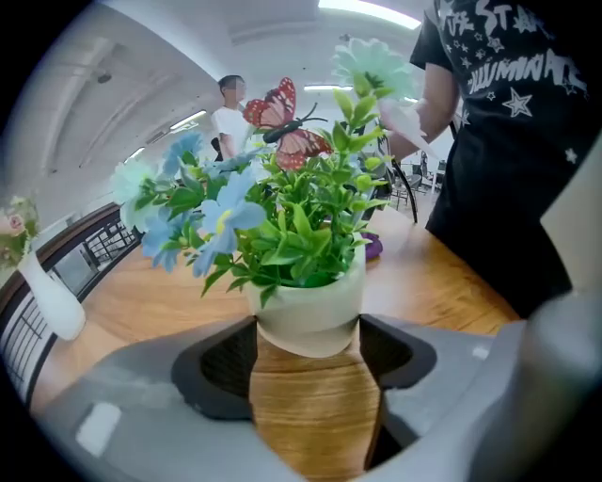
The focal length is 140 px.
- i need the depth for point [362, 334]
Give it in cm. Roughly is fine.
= 10
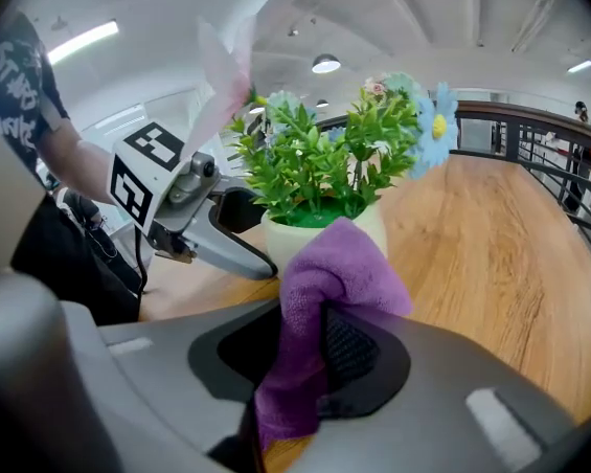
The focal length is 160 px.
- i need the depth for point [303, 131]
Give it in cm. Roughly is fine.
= 10
